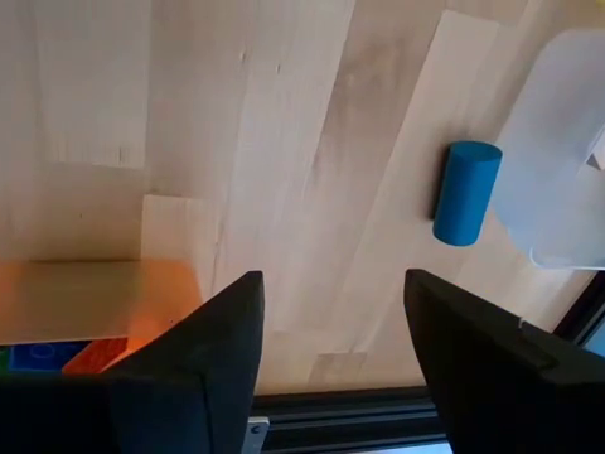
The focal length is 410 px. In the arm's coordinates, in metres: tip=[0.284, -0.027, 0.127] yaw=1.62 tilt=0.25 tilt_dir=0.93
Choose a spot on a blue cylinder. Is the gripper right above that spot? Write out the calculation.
Blue cylinder: at (466, 189)
Where the gripper would land: (264, 138)
Error right in the image: about 0.118 m
Error up in the image: about -0.031 m
Image right, in the arm's axes = (cos(yaw), sin(yaw)) = (cos(1.62), sin(1.62)) = (-0.049, 0.999)
Image up, in the arm's axes = (-sin(yaw), cos(yaw)) = (-0.999, -0.049)
Move = error right * image right + error up * image up = 0.118 * (-0.049, 0.999) + (-0.031) * (-0.999, -0.049) = (0.025, 0.119) m
Target = tip + move = (0.284, -0.027) + (0.025, 0.119) = (0.309, 0.092) m
Length of the move = sqrt(0.025^2 + 0.119^2) = 0.122 m
Lined up (within 0.02 m)? 0.122 >= 0.02, so no
